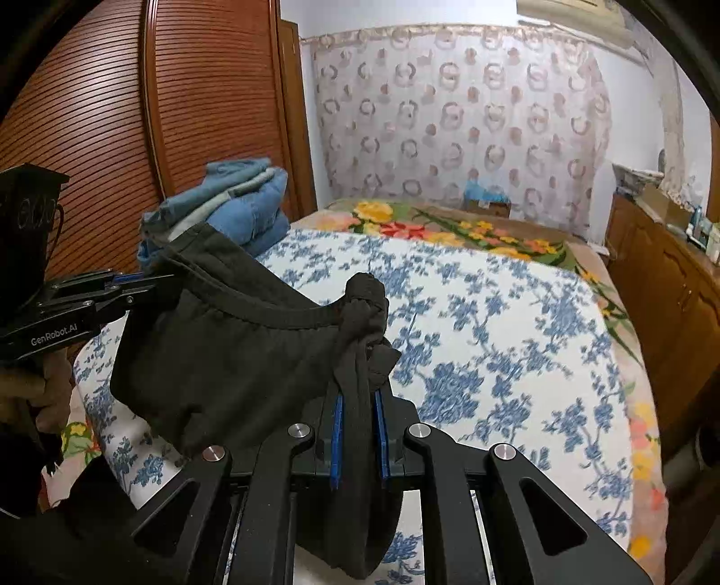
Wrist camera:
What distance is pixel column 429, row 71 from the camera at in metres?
1.43 meters
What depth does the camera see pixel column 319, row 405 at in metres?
0.09 meters
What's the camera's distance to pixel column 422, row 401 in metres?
0.21 meters
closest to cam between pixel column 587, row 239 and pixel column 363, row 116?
pixel column 587, row 239
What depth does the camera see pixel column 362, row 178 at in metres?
2.08 meters
